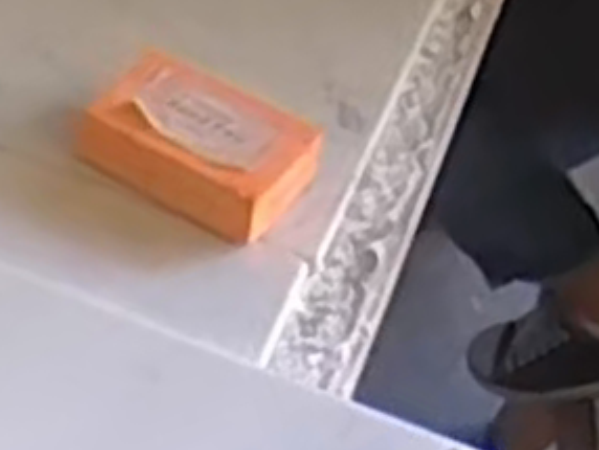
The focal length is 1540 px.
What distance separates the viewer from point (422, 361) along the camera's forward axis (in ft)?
5.548

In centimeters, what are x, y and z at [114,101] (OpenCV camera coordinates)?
(-8.2, -5.5, 67.9)

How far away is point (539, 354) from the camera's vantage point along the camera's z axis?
1.367 metres

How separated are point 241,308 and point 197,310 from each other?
20 millimetres

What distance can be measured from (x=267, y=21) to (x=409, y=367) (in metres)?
0.965

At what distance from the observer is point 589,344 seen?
132.5 cm

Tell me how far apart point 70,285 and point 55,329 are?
0.092ft

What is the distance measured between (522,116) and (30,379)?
0.714 metres

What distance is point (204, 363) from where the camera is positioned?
2.047ft

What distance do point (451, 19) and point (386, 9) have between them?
1.56 inches

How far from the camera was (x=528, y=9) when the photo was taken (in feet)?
3.864

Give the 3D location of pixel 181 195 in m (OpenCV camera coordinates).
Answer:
(-0.051, -0.013, 0.665)

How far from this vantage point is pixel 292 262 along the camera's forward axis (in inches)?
26.73

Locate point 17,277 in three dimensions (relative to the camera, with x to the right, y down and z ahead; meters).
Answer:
(-0.117, 0.022, 0.634)

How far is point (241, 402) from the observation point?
61.2cm

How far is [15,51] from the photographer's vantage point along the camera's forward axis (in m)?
0.739

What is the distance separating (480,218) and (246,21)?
0.567m

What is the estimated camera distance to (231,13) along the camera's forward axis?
2.546 feet
